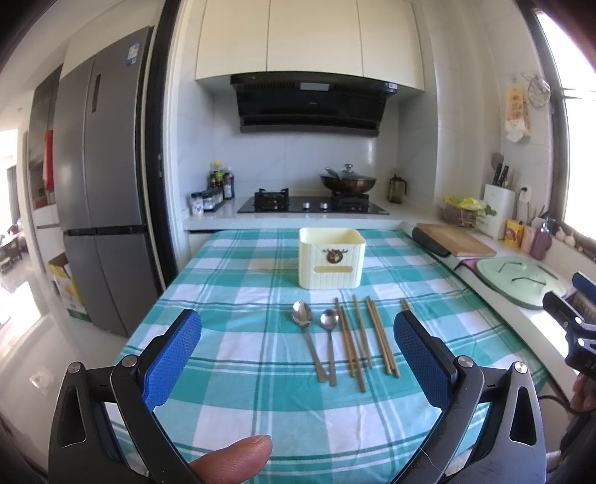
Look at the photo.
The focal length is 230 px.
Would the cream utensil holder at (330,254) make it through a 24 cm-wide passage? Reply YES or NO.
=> YES
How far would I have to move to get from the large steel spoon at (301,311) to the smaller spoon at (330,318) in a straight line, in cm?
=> About 6.2 cm.
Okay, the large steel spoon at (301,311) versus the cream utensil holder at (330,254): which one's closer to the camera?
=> The large steel spoon is closer.
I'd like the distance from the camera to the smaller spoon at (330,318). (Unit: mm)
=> The smaller spoon at (330,318) sits about 442 mm away.
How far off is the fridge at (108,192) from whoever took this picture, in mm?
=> It's about 834 mm away.
